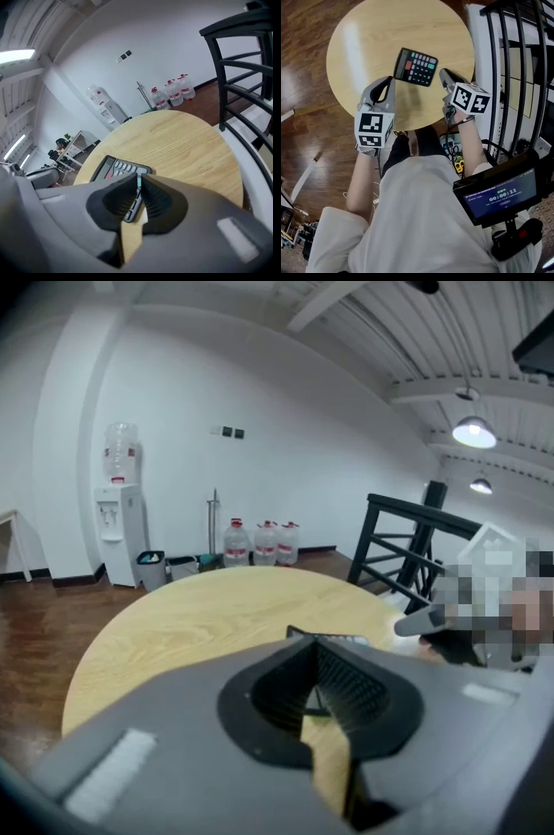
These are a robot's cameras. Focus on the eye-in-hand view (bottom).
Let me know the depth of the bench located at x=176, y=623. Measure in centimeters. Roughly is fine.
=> About 25 cm.
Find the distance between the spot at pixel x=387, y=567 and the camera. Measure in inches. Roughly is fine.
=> About 100 in from the camera.
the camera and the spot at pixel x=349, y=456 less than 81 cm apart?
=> No.
